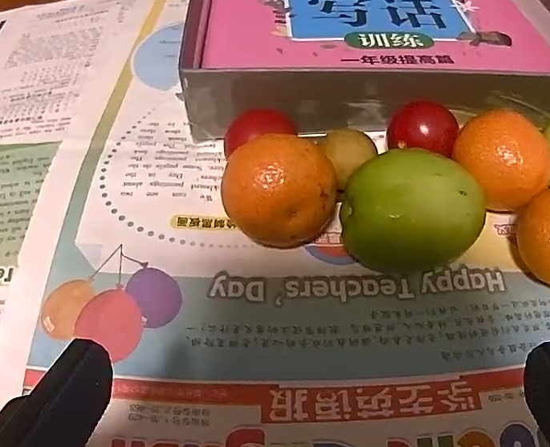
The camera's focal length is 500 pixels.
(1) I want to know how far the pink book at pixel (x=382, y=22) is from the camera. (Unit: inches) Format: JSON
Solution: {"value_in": 10.8}
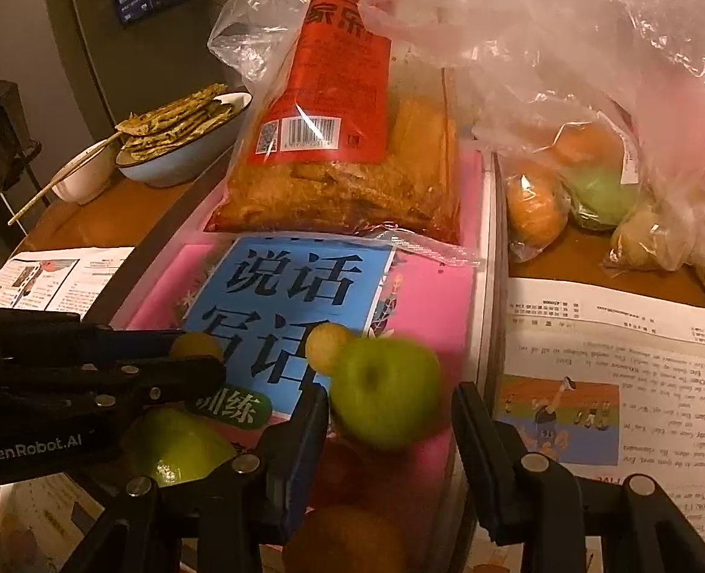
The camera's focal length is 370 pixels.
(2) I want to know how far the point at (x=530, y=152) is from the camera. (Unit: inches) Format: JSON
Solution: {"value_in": 7.2}
